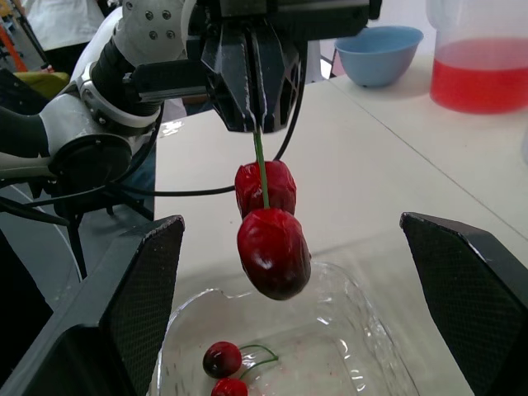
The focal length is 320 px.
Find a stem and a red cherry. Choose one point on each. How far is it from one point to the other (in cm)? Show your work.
Stem: at (275, 358), depth ≈ 27.6 cm
Red cherry: at (223, 358), depth ≈ 26.2 cm
Offset in the image plane ≈ 4.4 cm
Depth offset = 27.6 - 26.2 = 1.4 cm
Distance = √(offset in the image plane² + depth offset²) = √(4.4² + 1.4²) = 4.6 cm
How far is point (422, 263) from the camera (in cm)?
9.0
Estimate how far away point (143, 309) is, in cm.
6.9
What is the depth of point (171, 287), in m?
0.087
